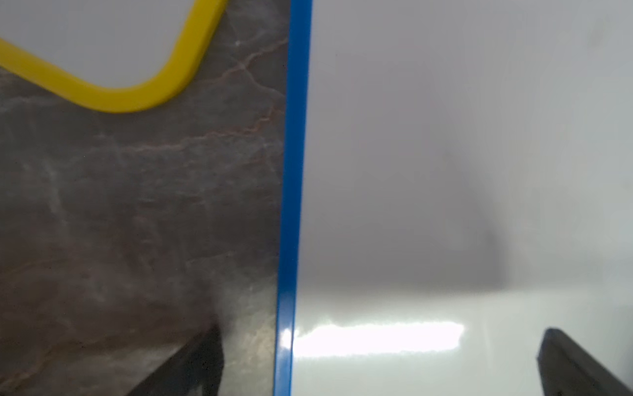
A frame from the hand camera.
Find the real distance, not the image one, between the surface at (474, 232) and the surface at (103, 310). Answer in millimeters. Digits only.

115

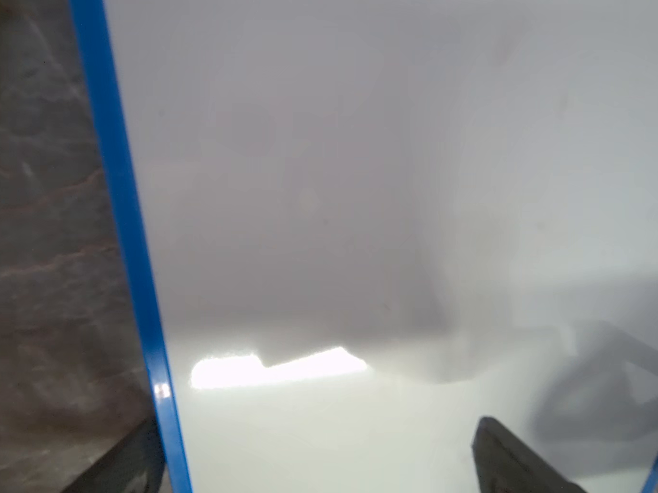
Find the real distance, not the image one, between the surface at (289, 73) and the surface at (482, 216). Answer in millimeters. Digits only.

59

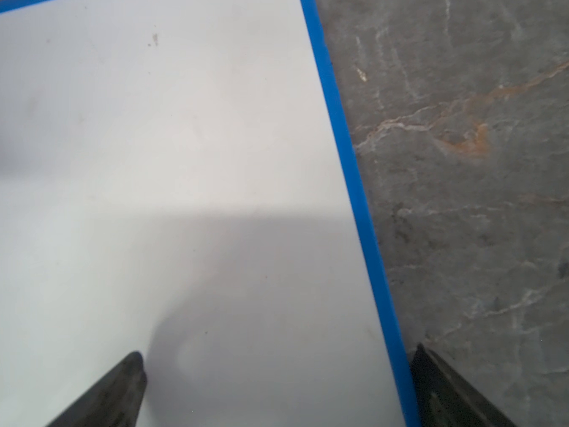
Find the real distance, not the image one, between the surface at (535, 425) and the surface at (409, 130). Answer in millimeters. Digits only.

100

